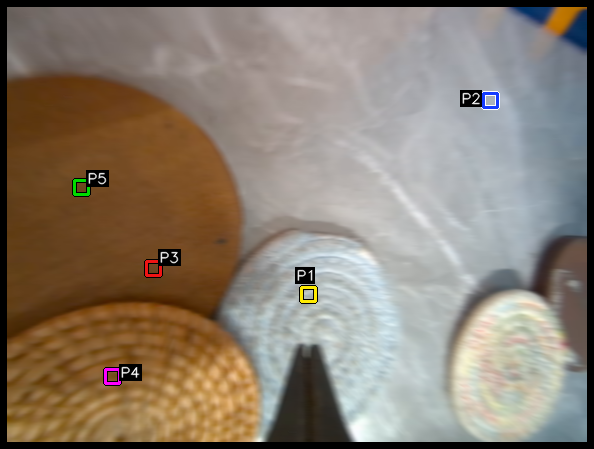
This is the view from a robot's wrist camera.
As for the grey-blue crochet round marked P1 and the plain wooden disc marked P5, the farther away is the grey-blue crochet round.
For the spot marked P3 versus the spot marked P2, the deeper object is the spot marked P2.
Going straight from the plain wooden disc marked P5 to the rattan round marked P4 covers 6.8cm.
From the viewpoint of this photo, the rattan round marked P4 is 9.7cm away.
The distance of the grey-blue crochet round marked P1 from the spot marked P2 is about 19.3cm.
